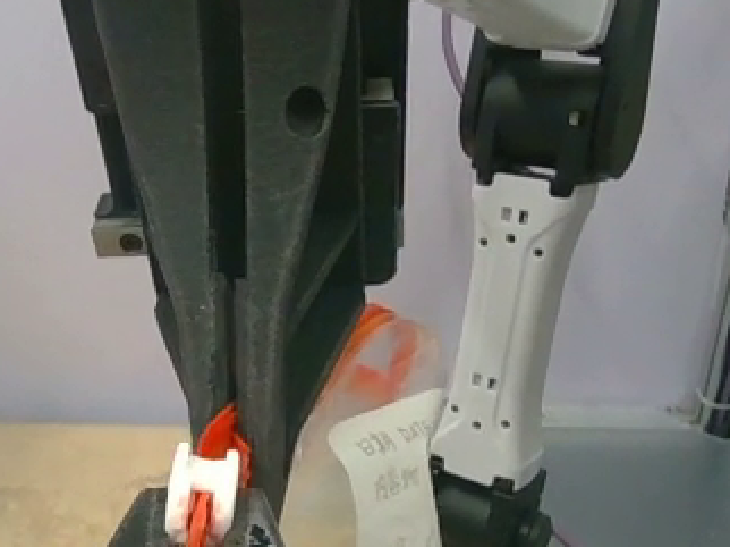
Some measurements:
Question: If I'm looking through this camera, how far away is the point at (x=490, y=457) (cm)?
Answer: 56.9 cm

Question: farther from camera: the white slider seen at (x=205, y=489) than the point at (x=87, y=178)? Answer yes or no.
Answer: No

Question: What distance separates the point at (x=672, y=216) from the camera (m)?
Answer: 0.839 m

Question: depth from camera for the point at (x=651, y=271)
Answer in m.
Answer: 0.860 m

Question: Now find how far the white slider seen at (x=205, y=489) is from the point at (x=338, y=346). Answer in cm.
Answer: 7.0 cm

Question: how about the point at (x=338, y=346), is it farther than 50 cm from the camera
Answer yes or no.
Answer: No

